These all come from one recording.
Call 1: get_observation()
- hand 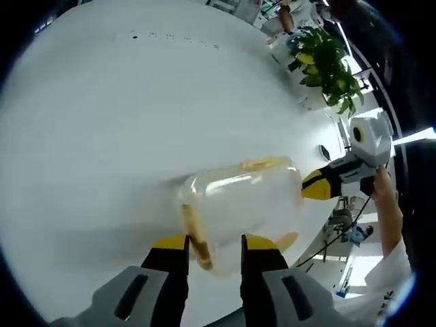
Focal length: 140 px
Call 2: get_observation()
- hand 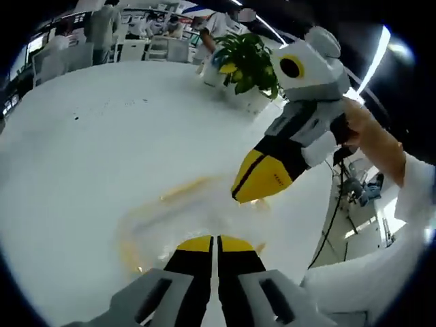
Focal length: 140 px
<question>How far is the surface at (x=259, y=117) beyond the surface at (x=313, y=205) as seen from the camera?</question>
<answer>Measured from the camera, the surface at (x=259, y=117) sits behind the surface at (x=313, y=205) by 23.2 centimetres.</answer>
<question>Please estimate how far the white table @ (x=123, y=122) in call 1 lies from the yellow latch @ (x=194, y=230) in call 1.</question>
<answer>The 3D distance between the white table @ (x=123, y=122) in call 1 and the yellow latch @ (x=194, y=230) in call 1 comes to 15.8 centimetres.</answer>
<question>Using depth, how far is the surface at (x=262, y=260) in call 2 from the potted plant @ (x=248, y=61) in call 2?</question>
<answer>The Euclidean distance from the surface at (x=262, y=260) in call 2 to the potted plant @ (x=248, y=61) in call 2 measures 56.4 centimetres.</answer>
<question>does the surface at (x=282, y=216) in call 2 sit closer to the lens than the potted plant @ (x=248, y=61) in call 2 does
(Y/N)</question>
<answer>Y</answer>
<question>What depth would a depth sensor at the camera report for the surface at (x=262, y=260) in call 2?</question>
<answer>Looking through the camera, the surface at (x=262, y=260) in call 2 is about 20.3 centimetres away.</answer>
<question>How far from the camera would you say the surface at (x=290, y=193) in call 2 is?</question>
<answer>The surface at (x=290, y=193) in call 2 appears at a camera distance of 34.4 centimetres.</answer>
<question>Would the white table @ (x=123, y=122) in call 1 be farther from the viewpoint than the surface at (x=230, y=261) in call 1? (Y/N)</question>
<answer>N</answer>
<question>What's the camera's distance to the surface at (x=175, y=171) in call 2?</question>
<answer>The picture puts the surface at (x=175, y=171) in call 2 at a depth of 25.5 centimetres.</answer>
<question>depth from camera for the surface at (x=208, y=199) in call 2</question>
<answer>The surface at (x=208, y=199) in call 2 has a depth from the camera of 24.5 centimetres.</answer>
